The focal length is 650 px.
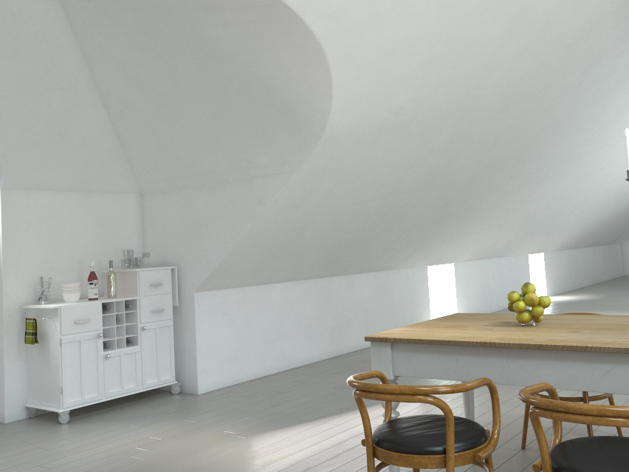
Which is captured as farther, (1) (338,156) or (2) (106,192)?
(2) (106,192)

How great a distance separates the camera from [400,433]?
2.63m

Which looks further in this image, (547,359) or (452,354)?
(452,354)

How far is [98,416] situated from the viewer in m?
5.40

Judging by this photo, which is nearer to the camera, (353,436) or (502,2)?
(353,436)

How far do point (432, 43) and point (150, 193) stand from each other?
10.3ft

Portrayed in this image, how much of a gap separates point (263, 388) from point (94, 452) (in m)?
1.95

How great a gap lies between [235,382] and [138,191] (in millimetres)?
2062

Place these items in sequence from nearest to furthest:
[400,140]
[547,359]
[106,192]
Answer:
[547,359] → [400,140] → [106,192]

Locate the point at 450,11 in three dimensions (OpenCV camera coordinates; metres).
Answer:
(0.96, -1.59, 4.53)

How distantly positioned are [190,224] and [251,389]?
1.61m

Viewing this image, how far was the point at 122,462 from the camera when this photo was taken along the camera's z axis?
415cm

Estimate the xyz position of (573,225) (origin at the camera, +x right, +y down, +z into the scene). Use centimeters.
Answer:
(512, -20, 1279)

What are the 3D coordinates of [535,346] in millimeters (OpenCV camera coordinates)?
(912, 456, 2705)

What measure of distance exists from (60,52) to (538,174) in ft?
20.9

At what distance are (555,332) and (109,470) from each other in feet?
8.84

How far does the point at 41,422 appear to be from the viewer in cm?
530

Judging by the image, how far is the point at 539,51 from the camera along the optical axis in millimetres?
5779

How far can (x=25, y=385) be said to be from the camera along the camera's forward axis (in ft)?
18.0

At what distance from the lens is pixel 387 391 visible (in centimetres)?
240

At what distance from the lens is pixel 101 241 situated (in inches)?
240

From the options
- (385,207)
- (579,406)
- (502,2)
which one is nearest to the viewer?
(579,406)

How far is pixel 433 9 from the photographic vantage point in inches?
173
